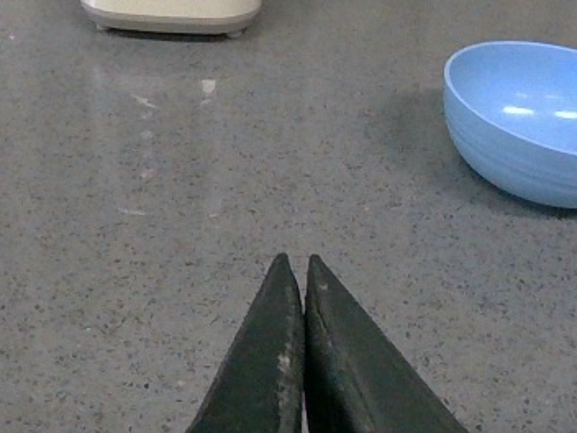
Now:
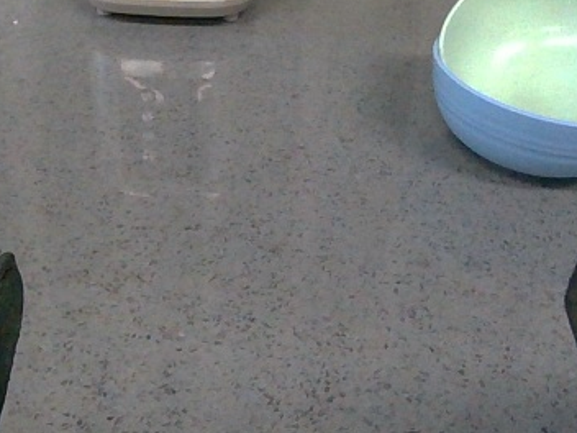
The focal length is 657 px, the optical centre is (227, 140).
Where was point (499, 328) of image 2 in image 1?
[517, 378]
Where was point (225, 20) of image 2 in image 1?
[228, 37]
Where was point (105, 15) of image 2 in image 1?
[104, 30]
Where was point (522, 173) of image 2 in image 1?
[536, 204]
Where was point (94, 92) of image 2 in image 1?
[92, 113]
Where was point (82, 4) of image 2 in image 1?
[81, 18]
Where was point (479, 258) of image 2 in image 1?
[494, 299]
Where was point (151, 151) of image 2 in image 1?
[151, 178]
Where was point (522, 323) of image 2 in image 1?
[541, 373]
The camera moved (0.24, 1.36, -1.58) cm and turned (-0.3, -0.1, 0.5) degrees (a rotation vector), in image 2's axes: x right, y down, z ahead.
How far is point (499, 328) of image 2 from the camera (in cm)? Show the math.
Match in image 1: (517, 378)
Lens distortion: small
Corrected for the turn = (517, 378) rotated by (0.3, 0.1, -0.5) degrees = (520, 372)
Parallax in y = 372 - 328 = 44 px
Pixels from centre = 372 - 140 = 232 px
Depth = (focal length * move down - pixels from centre * move ahead) / parallax = (657 * 1.36 - 232 * (-1.58)) / 44 = (893.52 - (-366.56)) / 44 = 1260.08 / 44 = 28.6 cm
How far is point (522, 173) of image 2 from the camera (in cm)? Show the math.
Match in image 1: (536, 204)
Lens distortion: small
Corrected for the turn = (536, 204) rotated by (0.3, 0.1, -0.5) degrees = (538, 198)
Parallax in y = 198 - 173 = 25 px
Pixels from centre = 198 - 140 = 58 px
Depth = (focal length * move down - pixels from centre * move ahead) / parallax = (657 * 1.36 - 58 * (-1.58)) / 25 = (893.52 - (-91.64)) / 25 = 985.16 / 25 = 39.4 cm
